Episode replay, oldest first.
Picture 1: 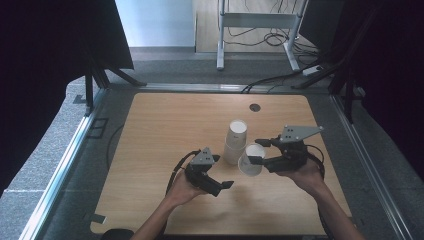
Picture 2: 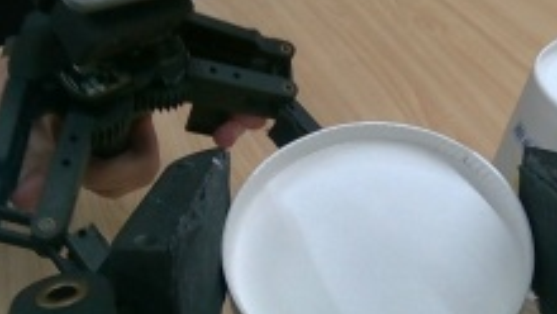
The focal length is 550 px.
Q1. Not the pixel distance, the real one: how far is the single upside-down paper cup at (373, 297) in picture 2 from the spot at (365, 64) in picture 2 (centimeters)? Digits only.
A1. 41.0

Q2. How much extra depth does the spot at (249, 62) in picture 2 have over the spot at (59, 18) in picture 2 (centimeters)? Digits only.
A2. 5.8

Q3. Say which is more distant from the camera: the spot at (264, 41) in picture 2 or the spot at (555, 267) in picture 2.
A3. spot at (264, 41) in picture 2

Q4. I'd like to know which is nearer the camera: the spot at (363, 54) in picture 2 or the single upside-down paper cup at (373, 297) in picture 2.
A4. single upside-down paper cup at (373, 297) in picture 2

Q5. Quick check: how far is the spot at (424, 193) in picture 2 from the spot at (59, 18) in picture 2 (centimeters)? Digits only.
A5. 15.5

